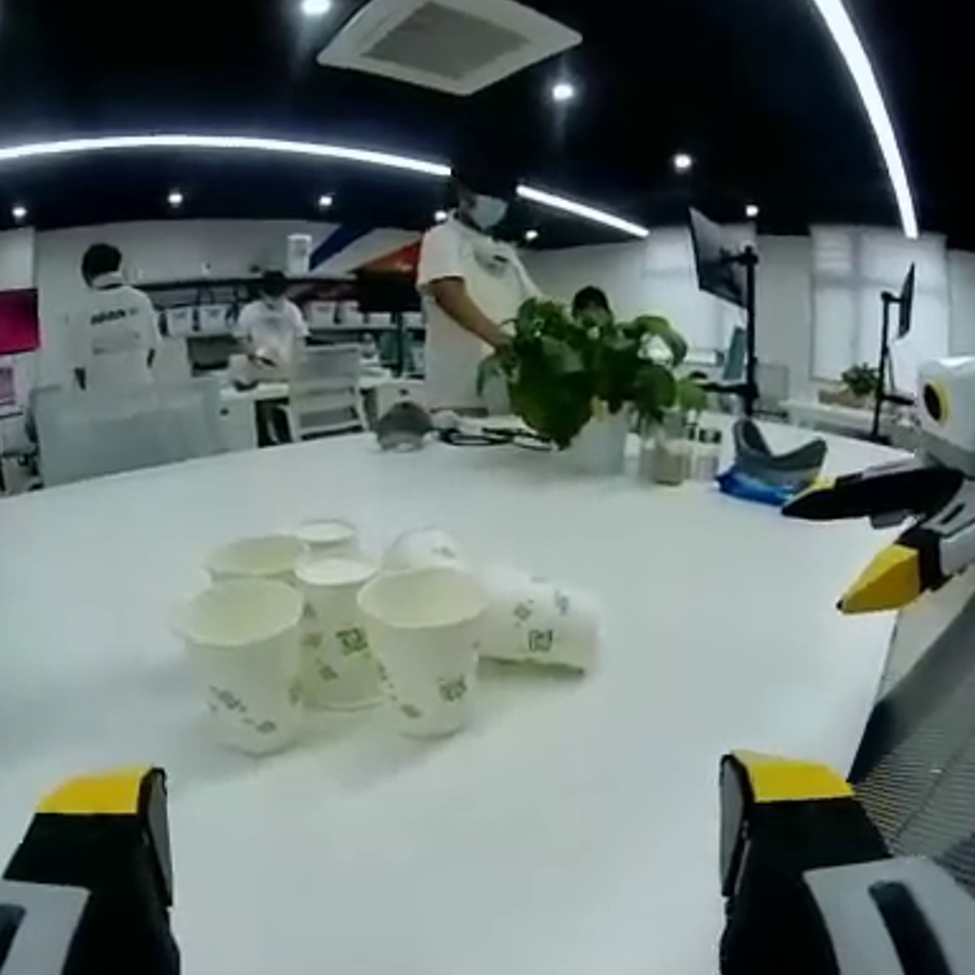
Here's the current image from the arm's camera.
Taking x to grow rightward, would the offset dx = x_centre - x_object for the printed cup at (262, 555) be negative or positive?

positive

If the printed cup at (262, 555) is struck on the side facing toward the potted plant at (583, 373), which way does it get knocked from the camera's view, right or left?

left

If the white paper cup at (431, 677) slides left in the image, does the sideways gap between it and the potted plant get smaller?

no

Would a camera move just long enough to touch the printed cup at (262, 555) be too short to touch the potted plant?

yes

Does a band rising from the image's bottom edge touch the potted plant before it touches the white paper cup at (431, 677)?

no

